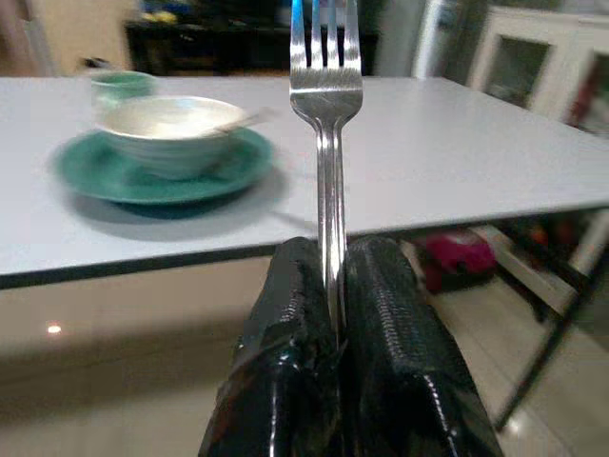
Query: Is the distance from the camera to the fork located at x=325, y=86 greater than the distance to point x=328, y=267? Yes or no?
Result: yes
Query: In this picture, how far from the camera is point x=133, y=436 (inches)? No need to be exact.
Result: 32in
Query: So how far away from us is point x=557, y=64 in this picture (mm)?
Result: 1080mm
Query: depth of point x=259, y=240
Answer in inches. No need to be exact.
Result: 14in
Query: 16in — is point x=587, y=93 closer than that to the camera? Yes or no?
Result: no
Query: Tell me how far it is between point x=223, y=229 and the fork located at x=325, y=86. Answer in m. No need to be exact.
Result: 0.25m
